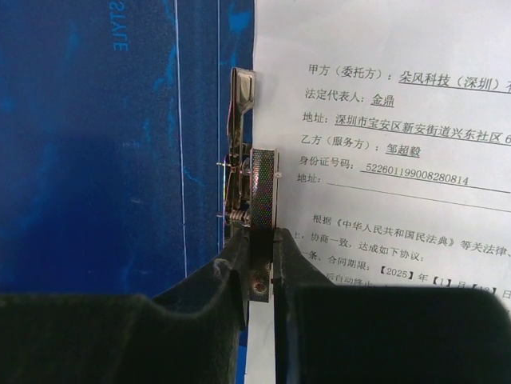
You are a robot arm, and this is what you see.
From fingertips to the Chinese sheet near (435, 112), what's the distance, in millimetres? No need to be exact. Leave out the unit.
84

